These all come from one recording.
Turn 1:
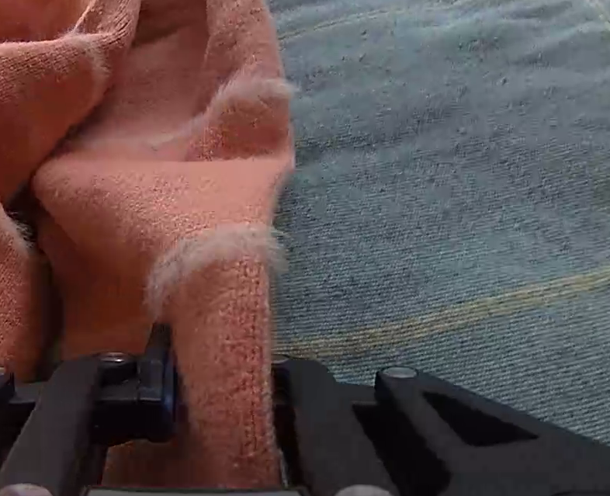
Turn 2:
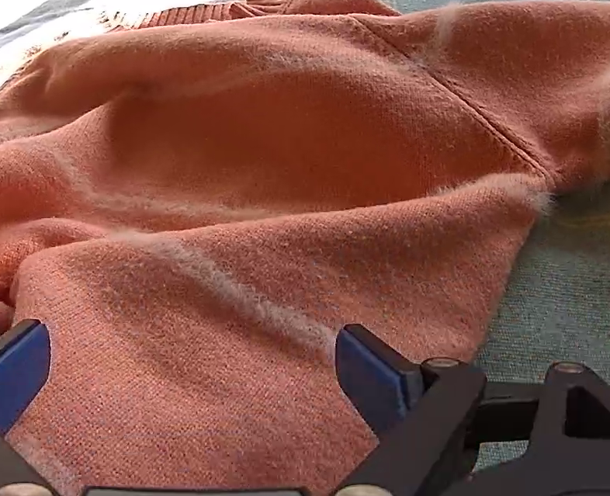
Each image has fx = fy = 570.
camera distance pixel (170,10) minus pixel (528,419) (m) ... 0.339
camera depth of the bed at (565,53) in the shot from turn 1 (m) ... 0.215
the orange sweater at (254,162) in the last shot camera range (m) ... 0.282
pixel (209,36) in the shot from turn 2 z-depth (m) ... 0.298
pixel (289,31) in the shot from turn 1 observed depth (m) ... 0.263
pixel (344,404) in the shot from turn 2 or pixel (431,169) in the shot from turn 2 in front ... pixel (344,404) in the shot from turn 2
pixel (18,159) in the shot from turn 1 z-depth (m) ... 0.168
